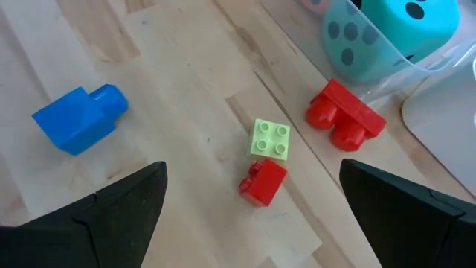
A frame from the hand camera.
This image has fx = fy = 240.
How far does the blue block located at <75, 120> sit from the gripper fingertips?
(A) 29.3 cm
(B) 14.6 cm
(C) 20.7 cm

B

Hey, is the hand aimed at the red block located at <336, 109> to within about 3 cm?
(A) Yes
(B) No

B

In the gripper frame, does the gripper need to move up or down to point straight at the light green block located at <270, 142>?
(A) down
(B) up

A

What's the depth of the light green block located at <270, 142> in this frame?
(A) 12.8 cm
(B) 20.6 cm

B

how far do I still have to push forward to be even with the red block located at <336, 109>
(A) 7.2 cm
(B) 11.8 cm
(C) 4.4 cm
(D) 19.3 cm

B

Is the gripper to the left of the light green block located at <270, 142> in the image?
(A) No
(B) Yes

B

